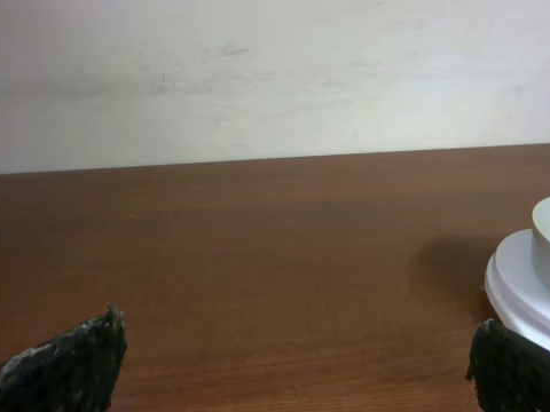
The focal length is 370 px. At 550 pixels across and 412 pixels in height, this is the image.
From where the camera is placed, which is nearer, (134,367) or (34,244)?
(134,367)

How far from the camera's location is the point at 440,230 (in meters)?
0.417

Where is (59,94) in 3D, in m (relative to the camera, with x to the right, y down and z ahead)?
(-0.321, -0.167, 0.579)

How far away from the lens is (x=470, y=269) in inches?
14.01

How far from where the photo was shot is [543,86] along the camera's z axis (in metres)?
0.566

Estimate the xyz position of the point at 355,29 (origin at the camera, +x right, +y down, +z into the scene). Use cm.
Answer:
(11.8, -25.7, 53.0)

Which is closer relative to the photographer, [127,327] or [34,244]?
[127,327]

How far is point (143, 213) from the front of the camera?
49.7 cm

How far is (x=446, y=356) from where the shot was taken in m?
0.275

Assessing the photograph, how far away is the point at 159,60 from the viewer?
0.554 m

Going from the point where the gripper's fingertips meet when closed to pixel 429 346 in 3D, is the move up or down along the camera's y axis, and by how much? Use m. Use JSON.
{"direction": "down", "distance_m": 0.077}

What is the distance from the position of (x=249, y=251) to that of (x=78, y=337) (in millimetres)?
329

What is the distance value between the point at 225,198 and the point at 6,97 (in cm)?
36.9

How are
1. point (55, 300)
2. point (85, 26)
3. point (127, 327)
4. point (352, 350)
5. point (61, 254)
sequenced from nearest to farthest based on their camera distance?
point (352, 350)
point (127, 327)
point (55, 300)
point (61, 254)
point (85, 26)

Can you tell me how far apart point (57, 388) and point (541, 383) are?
0.306ft

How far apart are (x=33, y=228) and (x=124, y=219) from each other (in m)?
0.108

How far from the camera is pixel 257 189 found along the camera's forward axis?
1.754 feet

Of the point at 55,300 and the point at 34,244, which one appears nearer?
the point at 55,300

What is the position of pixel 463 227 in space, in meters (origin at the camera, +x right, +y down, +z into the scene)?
(0.221, 0.025, 0.418)

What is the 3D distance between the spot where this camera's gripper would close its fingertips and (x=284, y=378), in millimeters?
201

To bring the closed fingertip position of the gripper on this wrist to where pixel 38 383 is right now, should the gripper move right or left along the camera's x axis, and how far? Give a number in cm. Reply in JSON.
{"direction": "left", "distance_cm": 4.8}

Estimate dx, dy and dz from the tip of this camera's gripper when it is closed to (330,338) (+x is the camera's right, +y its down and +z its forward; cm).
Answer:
(3.9, 7.4, 20.6)

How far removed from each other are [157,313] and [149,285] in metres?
0.042

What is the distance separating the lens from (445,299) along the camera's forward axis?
32.6cm

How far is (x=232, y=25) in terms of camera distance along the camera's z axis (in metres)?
0.531

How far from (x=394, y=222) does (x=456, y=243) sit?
7.4 cm

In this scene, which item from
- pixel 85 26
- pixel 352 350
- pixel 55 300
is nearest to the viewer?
pixel 352 350
